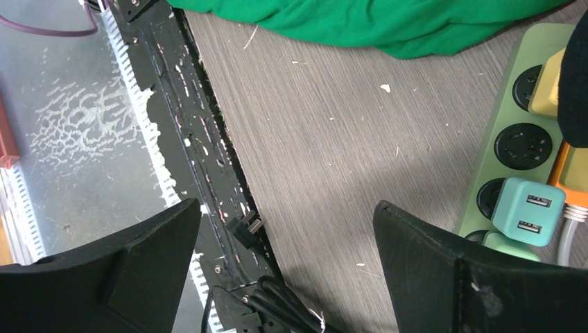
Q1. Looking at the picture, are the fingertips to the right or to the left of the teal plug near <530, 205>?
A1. Left.

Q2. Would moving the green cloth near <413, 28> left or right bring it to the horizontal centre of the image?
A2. Left.

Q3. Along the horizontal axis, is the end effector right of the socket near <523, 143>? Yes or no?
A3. No.

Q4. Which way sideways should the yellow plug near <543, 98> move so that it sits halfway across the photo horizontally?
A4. Left.

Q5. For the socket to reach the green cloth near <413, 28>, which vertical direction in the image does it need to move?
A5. Up.

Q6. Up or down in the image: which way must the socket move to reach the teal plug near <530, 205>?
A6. Down.

